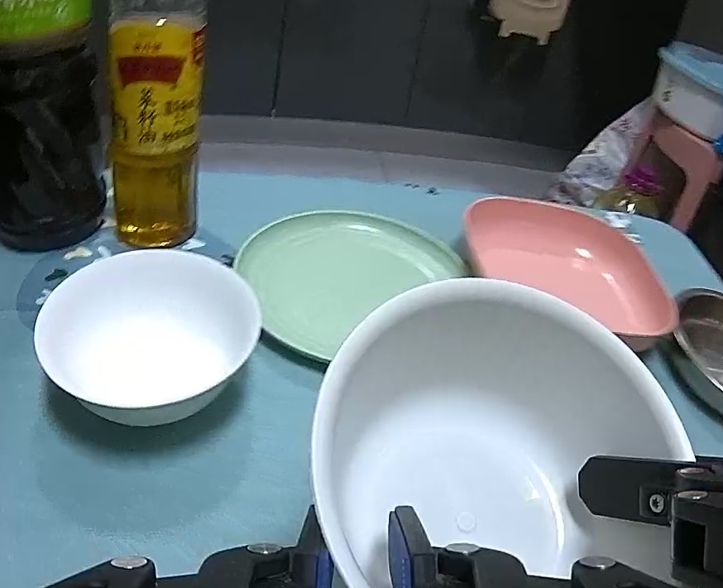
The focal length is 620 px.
Where along the depth axis is the large white bowl @ 488,419, counting from the camera? The large white bowl @ 488,419 appears at a camera distance of 18.7 cm.
Is the pink square dish @ 562,266 nearer the camera than the dark sauce bottle @ 37,96, or is it the reverse? For the pink square dish @ 562,266 versus the dark sauce bottle @ 37,96, closer to the camera is the dark sauce bottle.
Give the depth of the teal mat @ 107,527 relative to the camera. Looking through the camera, the teal mat @ 107,527 is about 22.8 cm away.
Check which of the green plate @ 347,278 and the oil bottle @ 155,96 is farther from the camera. Between the green plate @ 347,278 and the oil bottle @ 155,96, the object deeper in the scene is the green plate.
What's the straight distance from the oil bottle @ 155,96 over to the teal mat @ 107,527? The oil bottle @ 155,96 and the teal mat @ 107,527 sit about 22.1 cm from each other.
Depth reading at the small white bowl @ 146,336? The picture puts the small white bowl @ 146,336 at a depth of 29.7 cm.
I want to know how far the large white bowl @ 488,419 is from the spot at 667,185. The segment joining the large white bowl @ 488,419 and the spot at 667,185 has a length of 113.6 cm.
